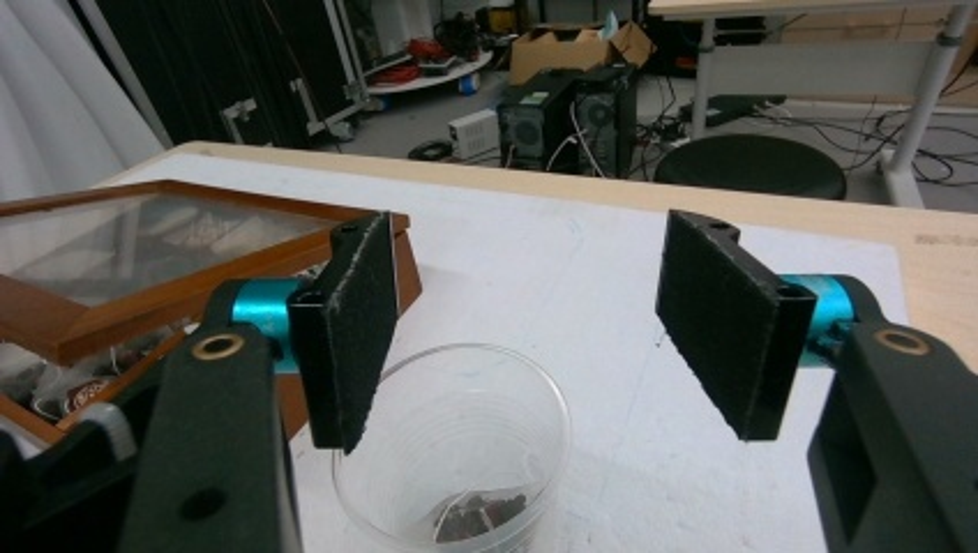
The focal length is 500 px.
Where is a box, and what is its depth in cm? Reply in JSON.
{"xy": [552, 47], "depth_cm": 236.8}
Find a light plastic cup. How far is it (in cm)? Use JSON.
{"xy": [462, 448], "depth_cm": 18.5}
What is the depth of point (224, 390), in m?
0.063
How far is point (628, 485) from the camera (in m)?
0.220
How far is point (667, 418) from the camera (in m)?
0.244
